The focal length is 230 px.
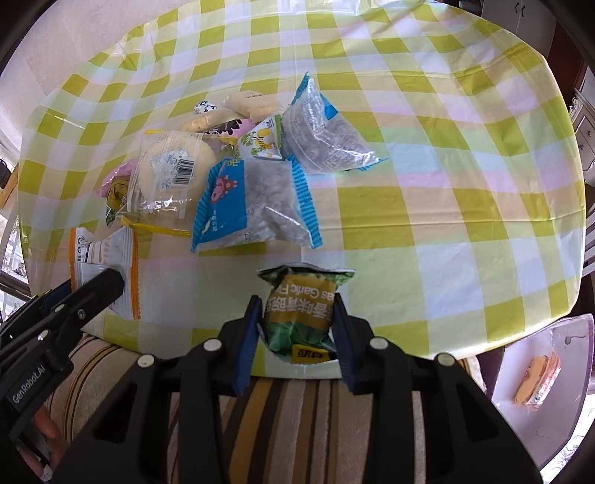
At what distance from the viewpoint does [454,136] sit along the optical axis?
0.650 feet

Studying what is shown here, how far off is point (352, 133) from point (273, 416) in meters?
0.194

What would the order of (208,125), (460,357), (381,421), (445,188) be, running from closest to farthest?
(381,421) < (460,357) < (445,188) < (208,125)

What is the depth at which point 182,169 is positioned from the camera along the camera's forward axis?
150 millimetres

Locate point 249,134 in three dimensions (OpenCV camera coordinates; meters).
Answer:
(-0.040, -0.094, 0.175)

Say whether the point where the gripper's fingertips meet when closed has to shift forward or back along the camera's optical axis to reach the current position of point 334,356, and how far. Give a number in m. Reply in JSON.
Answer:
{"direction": "back", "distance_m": 0.031}

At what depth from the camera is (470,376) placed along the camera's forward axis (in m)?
0.051

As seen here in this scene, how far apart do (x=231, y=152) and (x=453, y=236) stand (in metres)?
0.201

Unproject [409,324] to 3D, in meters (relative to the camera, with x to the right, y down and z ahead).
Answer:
(0.077, 0.054, 0.136)

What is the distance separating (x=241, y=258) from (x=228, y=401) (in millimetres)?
102

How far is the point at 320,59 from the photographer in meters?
0.281

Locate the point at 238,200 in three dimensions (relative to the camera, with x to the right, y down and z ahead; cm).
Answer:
(-3.5, -2.7, 13.3)

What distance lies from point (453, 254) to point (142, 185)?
24.3 cm

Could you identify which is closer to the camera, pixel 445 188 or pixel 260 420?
pixel 260 420

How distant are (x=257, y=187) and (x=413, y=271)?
0.402ft

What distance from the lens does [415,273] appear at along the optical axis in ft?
0.489

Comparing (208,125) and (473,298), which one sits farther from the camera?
(208,125)

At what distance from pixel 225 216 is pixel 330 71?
290 millimetres

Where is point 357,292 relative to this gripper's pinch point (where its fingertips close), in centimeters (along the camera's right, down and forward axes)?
(4.0, -0.5, 2.0)

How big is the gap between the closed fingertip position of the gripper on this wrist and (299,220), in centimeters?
5.5

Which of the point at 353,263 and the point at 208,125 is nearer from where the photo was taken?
the point at 353,263

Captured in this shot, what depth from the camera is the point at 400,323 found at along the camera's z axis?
137 millimetres

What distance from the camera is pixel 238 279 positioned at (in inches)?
6.33

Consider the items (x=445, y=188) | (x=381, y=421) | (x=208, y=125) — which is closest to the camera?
(x=381, y=421)

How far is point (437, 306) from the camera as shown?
138mm

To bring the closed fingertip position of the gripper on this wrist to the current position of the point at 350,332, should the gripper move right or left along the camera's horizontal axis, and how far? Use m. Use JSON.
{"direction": "right", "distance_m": 0.020}

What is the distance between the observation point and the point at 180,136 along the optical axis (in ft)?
0.505
